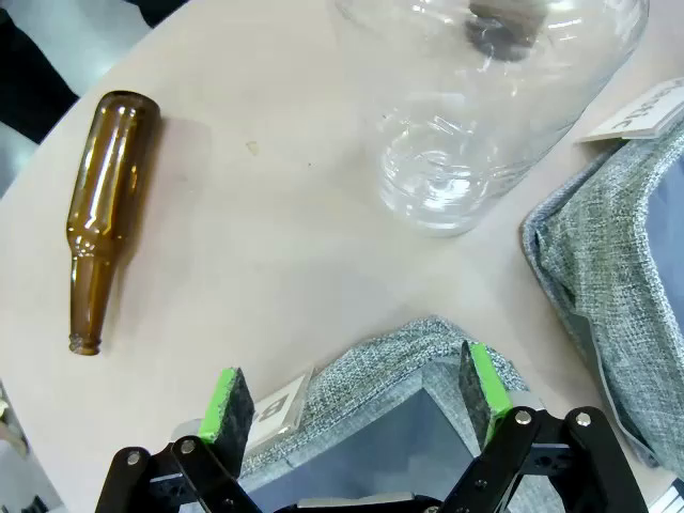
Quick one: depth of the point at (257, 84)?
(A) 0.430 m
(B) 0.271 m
(B)

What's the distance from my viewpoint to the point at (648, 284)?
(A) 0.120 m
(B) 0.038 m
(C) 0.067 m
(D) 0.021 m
(A)

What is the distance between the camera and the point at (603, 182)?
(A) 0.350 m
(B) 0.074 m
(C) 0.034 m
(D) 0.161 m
(D)

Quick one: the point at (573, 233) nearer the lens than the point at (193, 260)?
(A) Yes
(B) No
(A)

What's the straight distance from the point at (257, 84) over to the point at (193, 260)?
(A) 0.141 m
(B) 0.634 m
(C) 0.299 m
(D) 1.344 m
(A)

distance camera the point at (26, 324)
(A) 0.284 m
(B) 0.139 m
(A)

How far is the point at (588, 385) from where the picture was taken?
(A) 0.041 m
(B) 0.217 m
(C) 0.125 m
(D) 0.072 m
(B)

